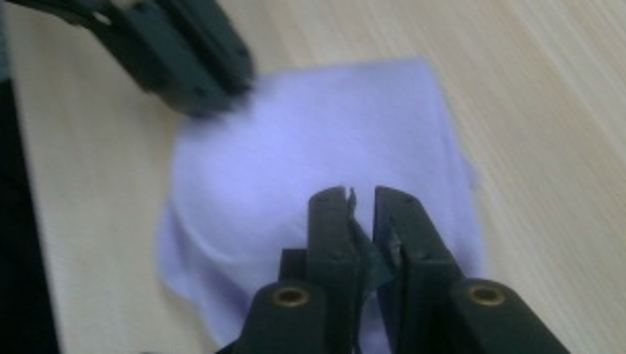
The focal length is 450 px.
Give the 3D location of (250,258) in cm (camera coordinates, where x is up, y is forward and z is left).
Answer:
(-2.3, 12.6, 1.8)

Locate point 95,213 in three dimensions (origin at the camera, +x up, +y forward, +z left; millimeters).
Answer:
(-12, 149, 72)

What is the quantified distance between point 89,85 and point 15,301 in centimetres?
14.7

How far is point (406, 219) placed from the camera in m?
0.078

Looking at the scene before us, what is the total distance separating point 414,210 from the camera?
8.2 cm

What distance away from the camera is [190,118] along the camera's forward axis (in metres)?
0.152

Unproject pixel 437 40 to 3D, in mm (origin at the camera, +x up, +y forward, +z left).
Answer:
(52, 172, -48)

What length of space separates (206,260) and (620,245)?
12.9 centimetres

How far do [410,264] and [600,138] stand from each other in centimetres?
12.7

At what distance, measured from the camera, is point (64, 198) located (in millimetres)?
151

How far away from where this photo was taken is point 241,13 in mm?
180

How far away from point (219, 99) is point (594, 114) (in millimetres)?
130

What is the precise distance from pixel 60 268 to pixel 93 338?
26 mm

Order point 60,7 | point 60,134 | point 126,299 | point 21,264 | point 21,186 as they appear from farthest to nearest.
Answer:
point 21,186
point 21,264
point 60,134
point 126,299
point 60,7

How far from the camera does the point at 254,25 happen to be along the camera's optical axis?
17.7cm

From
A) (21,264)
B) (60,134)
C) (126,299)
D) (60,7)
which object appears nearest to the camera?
(60,7)

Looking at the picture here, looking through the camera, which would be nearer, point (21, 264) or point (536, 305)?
point (536, 305)

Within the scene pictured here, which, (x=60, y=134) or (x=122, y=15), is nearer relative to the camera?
(x=122, y=15)

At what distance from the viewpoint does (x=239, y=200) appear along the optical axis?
5.51 inches

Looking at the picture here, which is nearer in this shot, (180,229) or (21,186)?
(180,229)

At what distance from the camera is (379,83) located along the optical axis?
157mm

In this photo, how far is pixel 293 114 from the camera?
0.501 feet

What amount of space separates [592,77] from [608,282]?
7.6 centimetres
